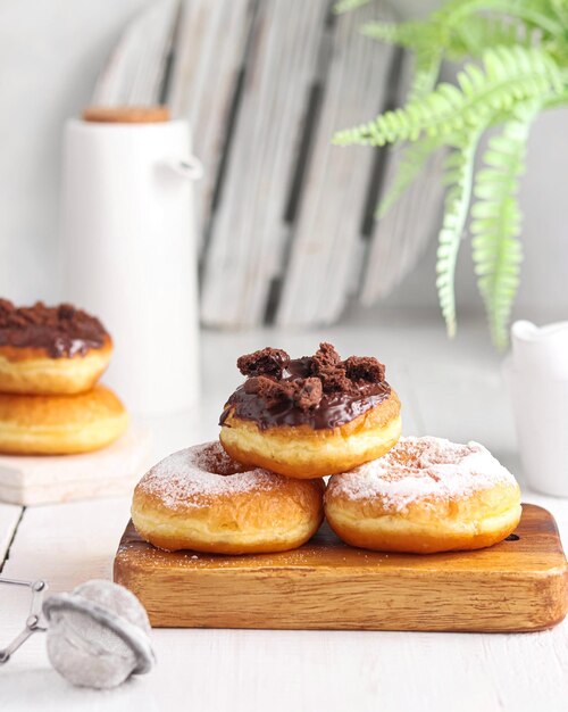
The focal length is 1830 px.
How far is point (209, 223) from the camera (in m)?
1.467
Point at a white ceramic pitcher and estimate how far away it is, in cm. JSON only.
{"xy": [136, 254], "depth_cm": 120.9}
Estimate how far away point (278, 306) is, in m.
1.468
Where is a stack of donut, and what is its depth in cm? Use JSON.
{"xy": [319, 446], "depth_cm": 85.4}
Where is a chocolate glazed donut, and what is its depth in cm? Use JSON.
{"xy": [309, 413], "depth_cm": 85.7}
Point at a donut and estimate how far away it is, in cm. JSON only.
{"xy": [223, 505], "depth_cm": 85.5}
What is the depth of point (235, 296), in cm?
146.8
